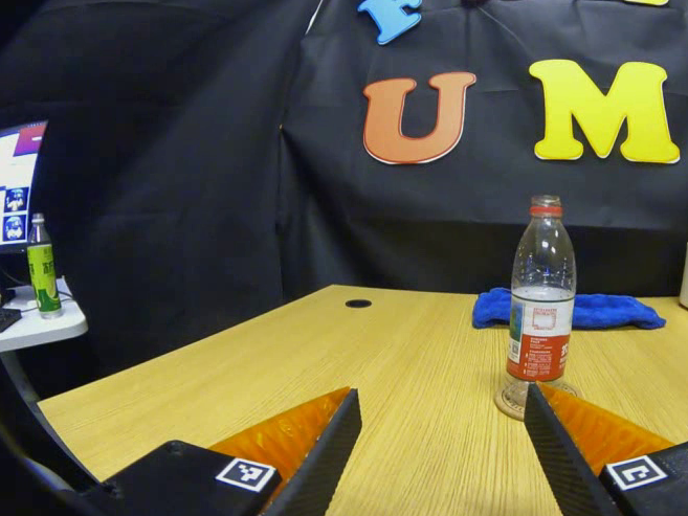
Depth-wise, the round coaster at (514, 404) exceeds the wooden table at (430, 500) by 8.6 cm.
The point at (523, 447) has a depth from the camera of 19.0 cm.
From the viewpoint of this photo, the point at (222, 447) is 9.6 cm away.
